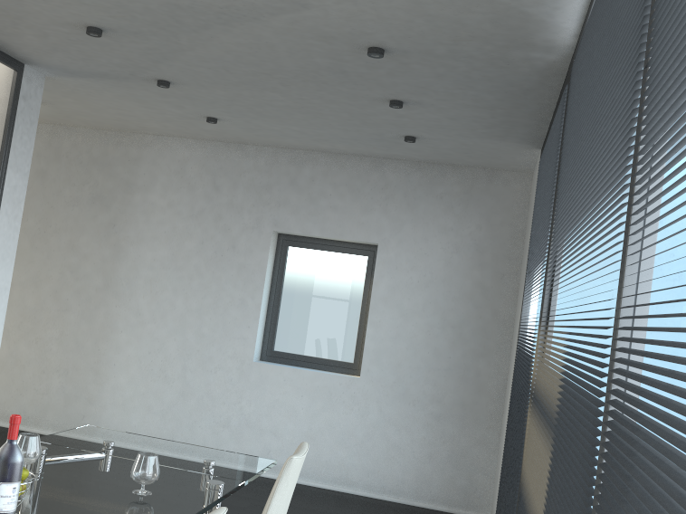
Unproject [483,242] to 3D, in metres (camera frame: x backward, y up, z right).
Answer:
(-6.39, 0.12, 1.11)

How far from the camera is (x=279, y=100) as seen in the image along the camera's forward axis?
5.11m

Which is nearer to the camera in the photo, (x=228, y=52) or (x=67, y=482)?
(x=67, y=482)

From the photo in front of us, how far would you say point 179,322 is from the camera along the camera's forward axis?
6.77 m

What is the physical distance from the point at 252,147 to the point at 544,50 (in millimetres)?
3634

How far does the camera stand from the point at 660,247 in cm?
120

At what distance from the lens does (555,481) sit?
6.95 ft

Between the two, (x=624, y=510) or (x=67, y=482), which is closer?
(x=624, y=510)

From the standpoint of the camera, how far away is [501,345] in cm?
630

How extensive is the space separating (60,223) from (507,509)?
472 cm

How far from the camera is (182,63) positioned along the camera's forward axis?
4545 millimetres

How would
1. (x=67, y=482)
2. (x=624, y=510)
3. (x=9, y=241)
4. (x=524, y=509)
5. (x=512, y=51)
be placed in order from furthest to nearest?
(x=9, y=241) > (x=512, y=51) > (x=524, y=509) > (x=67, y=482) > (x=624, y=510)

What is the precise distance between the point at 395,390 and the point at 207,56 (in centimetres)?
321

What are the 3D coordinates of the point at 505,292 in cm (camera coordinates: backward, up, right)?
(-633, -28, 127)

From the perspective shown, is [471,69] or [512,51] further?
[471,69]

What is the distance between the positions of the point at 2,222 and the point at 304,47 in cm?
239

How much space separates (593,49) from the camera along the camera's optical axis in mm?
2562

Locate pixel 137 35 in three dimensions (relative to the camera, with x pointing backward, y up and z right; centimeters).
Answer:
(-413, 115, -107)

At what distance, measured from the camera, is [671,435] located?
0.98m

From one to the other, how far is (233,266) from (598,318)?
5235 mm

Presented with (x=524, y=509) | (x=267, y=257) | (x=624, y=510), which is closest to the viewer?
(x=624, y=510)

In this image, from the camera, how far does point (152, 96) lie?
547 centimetres

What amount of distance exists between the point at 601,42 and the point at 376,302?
4295 mm
